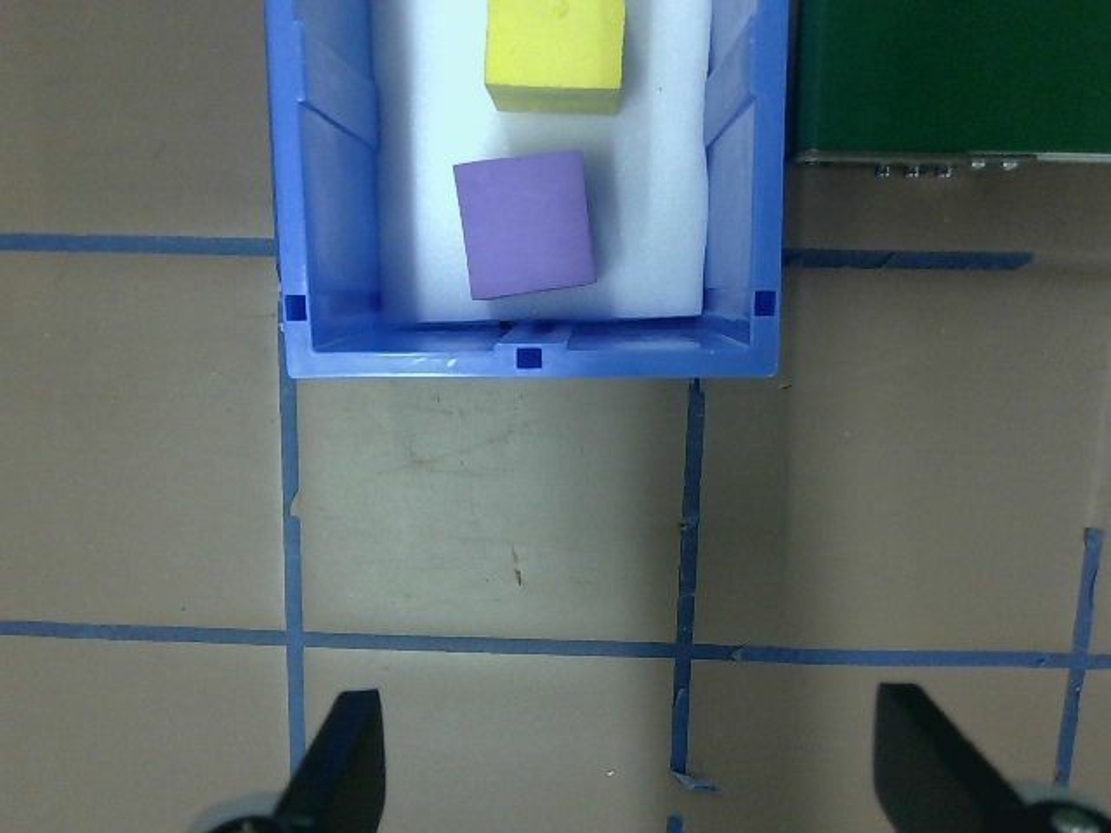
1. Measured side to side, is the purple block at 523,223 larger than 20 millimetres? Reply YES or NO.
YES
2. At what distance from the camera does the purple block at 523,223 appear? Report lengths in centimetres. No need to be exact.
36
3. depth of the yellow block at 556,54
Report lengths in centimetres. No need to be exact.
35
